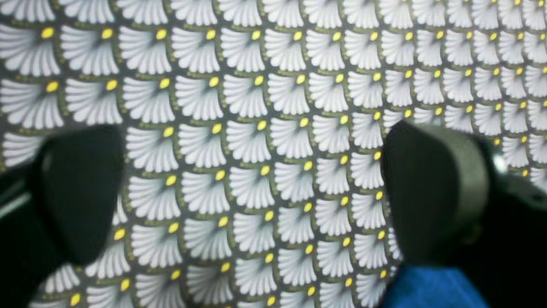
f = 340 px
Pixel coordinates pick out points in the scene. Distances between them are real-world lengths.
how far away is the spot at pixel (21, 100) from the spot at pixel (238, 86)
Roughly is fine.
About 5 in
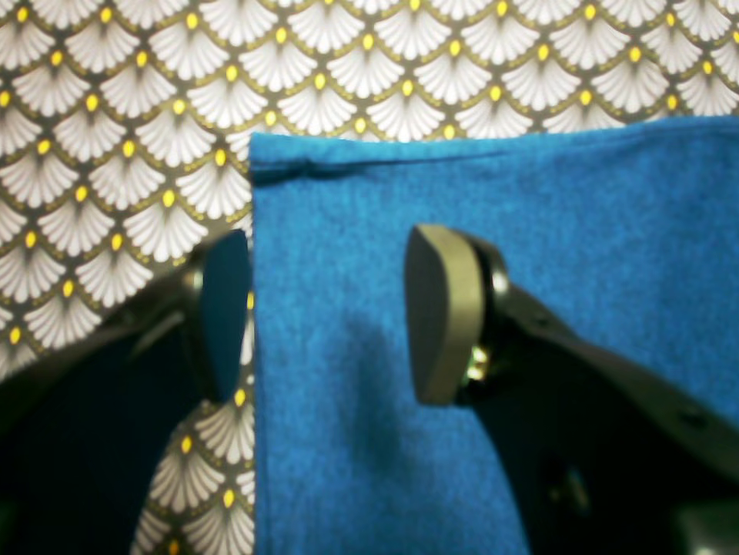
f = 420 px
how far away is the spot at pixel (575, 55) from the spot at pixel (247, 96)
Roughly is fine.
About 6 in
